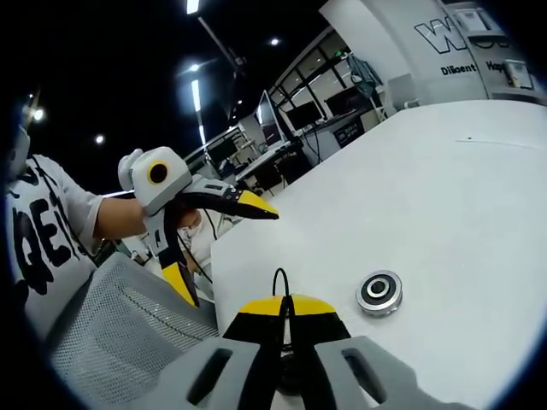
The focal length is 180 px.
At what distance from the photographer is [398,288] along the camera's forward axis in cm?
11.8

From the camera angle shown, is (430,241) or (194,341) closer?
(430,241)

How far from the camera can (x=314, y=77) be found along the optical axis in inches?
118.22

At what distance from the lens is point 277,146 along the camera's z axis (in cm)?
77.1

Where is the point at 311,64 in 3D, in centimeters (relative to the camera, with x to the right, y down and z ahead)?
(60.9, -300.0, 279.9)

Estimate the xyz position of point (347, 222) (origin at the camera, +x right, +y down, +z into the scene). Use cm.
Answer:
(10.1, 1.9, 26.6)

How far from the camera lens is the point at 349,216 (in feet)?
0.90

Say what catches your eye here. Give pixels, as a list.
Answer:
- held ring [279, 284]

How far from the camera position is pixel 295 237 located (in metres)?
0.31

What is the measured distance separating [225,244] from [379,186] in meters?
0.39

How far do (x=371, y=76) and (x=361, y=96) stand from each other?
13.49 inches

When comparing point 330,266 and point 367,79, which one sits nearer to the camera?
point 330,266

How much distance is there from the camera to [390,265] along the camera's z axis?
158 millimetres

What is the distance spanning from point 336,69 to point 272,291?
3.69 meters

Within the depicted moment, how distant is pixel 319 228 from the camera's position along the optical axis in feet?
0.97

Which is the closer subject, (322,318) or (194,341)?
(322,318)

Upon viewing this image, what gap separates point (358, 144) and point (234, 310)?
2.065 feet

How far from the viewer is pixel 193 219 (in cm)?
24.8
